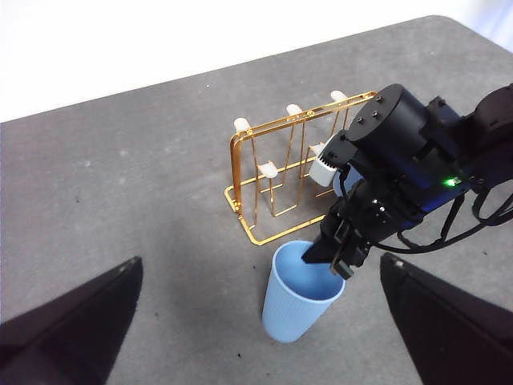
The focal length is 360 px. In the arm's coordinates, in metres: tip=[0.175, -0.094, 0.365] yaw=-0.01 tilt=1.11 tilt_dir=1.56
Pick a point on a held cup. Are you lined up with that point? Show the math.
Held cup: pixel (297, 300)
Where the gripper would land if it went straight down: below the picture
Gap right in the picture ≈ 0.037 m
Gap up in the picture ≈ 0.100 m
Picture right, in the arm's axes = (cos(yaw), sin(yaw)) = (cos(-0.01), sin(-0.01)) = (1.000, -0.010)
Picture up, in the arm's axes = (-sin(yaw), cos(yaw)) = (0.010, 1.000)
Move = gap right * picture right + gap up * picture up = 0.037 * (1.000, -0.010) + 0.100 * (0.010, 1.000) = (0.038, 0.100) m
Goal = tip + move = (0.175, -0.094) + (0.038, 0.100) = (0.213, 0.006) m
Distance to move = sqrt(0.038^2 + 0.100^2) = 0.107 m
Lined up (within 0.02 m)? 0.107 >= 0.02, so no
